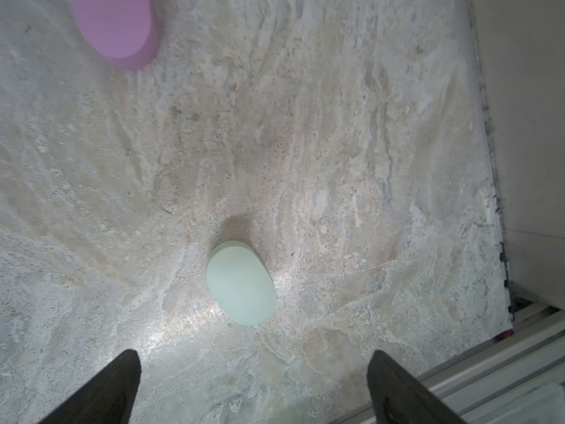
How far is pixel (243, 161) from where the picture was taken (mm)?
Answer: Its depth is about 176 millimeters.
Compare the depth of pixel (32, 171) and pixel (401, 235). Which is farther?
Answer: Pixel (401, 235) is the more distant one.
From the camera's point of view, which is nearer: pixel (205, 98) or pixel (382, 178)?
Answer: Looks like pixel (205, 98).
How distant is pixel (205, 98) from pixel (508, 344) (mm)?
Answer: Somewhere around 354 millimeters.
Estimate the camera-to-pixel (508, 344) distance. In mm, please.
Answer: Its depth is about 263 millimeters.
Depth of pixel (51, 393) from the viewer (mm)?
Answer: 155 millimeters, roughly.
